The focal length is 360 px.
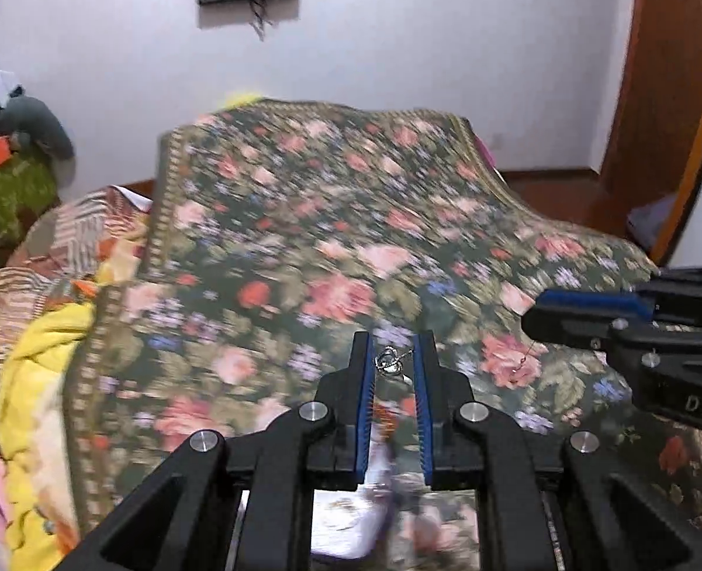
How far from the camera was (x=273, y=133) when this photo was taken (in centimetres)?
71.9

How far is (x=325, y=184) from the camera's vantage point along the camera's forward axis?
0.612 metres

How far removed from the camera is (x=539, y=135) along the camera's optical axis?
5.659 ft

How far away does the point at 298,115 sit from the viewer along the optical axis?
77.7 centimetres

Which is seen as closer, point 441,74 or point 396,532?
point 396,532

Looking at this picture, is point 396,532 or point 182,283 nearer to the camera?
point 396,532

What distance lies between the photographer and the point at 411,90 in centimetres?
144.1

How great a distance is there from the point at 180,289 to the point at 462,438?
33.0 centimetres

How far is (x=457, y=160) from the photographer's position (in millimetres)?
775

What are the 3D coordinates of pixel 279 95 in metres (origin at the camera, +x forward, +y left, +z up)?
(1.340, 0.320, 0.785)

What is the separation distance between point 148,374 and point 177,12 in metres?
1.431

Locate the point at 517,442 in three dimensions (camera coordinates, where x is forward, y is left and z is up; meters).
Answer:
(0.067, -0.035, -0.035)

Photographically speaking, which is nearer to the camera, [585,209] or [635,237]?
[635,237]

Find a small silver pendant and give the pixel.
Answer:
(389, 361)

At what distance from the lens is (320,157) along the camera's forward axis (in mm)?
679

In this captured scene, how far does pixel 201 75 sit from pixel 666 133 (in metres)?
2.294

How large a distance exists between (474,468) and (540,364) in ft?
0.780

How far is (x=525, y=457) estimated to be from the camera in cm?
6.2
